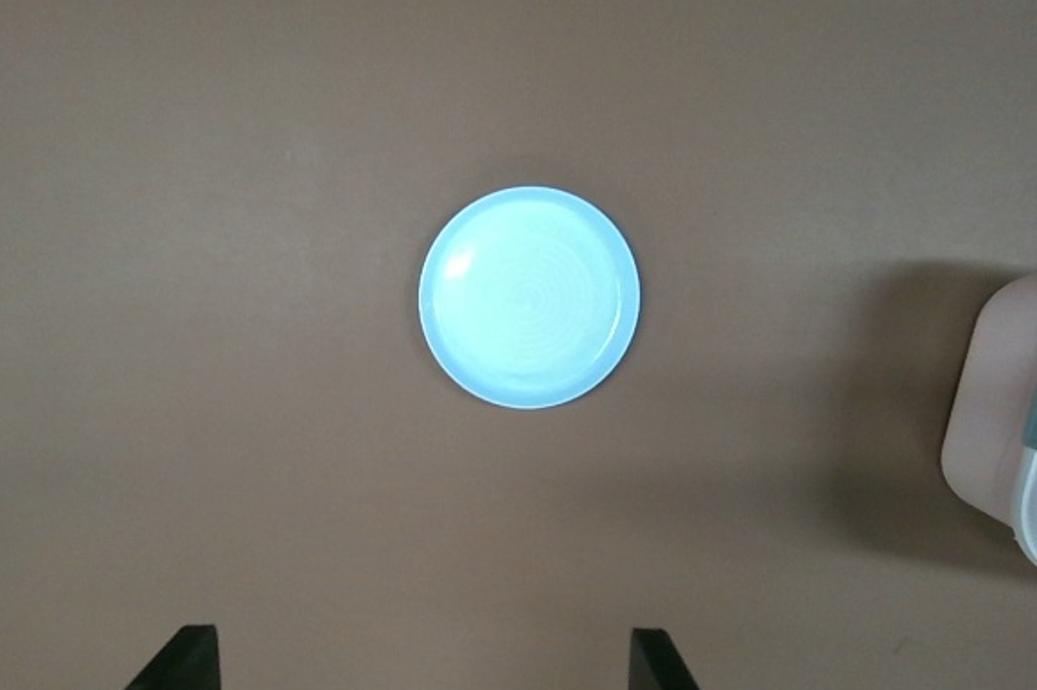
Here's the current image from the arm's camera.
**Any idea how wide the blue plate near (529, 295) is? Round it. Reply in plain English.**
The width of the blue plate near (529, 295) is 7 inches.

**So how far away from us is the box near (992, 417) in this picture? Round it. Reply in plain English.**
The photo places the box near (992, 417) at a depth of 20 inches.

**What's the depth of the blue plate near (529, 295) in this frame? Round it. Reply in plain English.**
The depth of the blue plate near (529, 295) is 24 inches.

